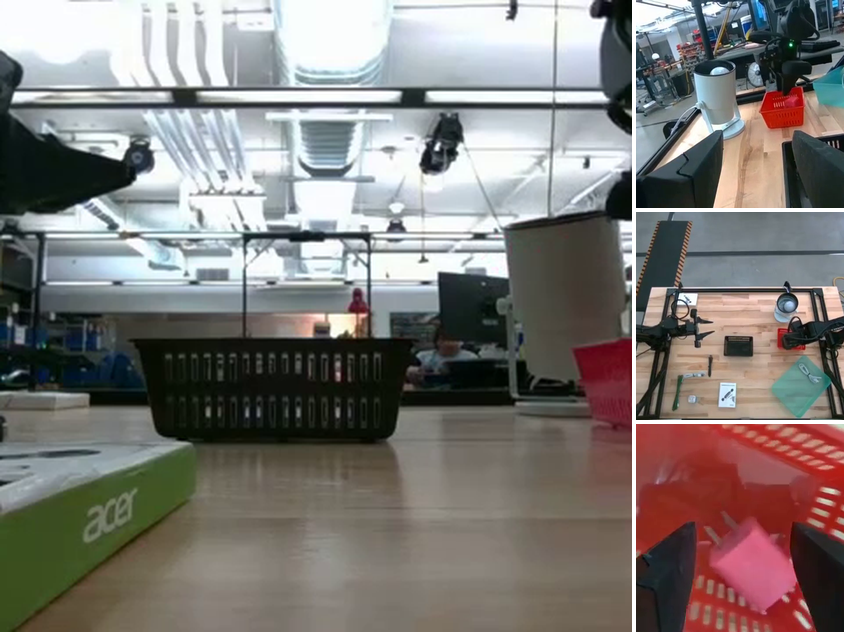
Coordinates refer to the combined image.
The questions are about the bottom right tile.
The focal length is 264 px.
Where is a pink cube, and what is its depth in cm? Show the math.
Pixel: (753, 565)
Edge pixels: (731, 586), (778, 545)
Apparent span = sqrt((778 - 731)^2 + (586 - 545)^2) = 62 px
True span: about 3.3 cm
Depth = focal length * true span / apparent span = 264 * 3.3 / 62 = 14.1 cm
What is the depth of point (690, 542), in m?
0.09
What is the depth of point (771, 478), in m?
0.17
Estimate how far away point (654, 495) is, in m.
0.17
